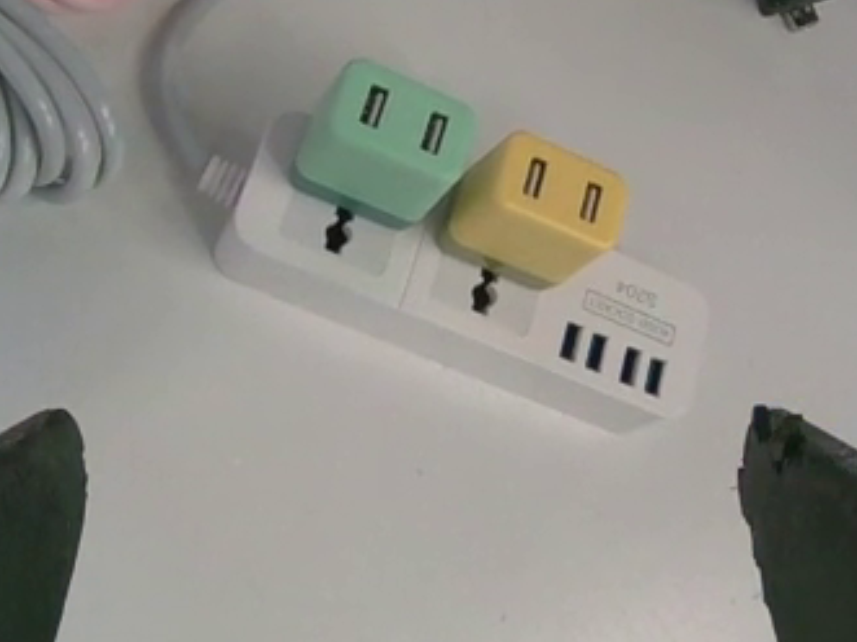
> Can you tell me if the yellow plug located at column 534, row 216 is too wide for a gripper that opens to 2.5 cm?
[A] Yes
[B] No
A
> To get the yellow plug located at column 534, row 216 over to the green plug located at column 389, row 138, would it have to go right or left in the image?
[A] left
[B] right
A
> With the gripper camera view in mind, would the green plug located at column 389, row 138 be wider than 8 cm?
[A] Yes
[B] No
B
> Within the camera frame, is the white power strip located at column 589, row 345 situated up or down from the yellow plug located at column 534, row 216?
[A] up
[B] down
B
